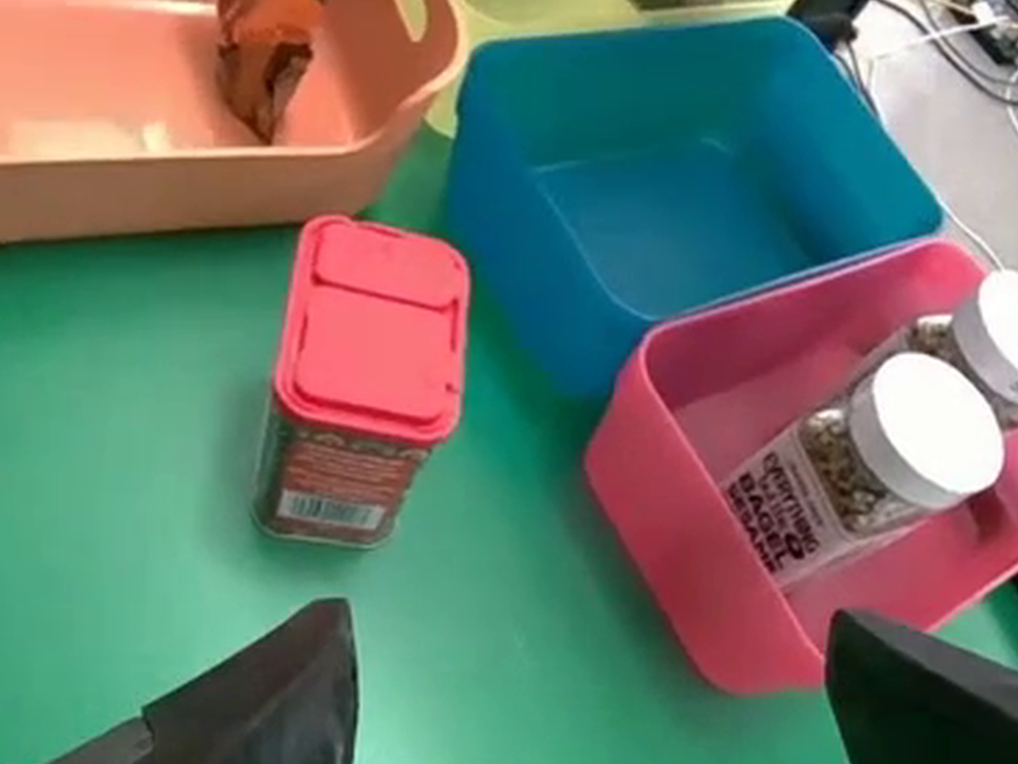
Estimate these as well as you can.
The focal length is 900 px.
Q: Measure longest side of the red-lidded tin at <372, 361>.
A: ~9.7 cm.
Q: the red-lidded tin at <372, 361> how wide
A: ~4.7 cm.
Q: If you measured straight from the red-lidded tin at <372, 361> to the brown packet at <278, 51> with a ruler, what would you get?
A: ~15.8 cm.
Q: If I'm looking through this camera, how far away is the red-lidded tin at <372, 361>?
A: ~23.1 cm.
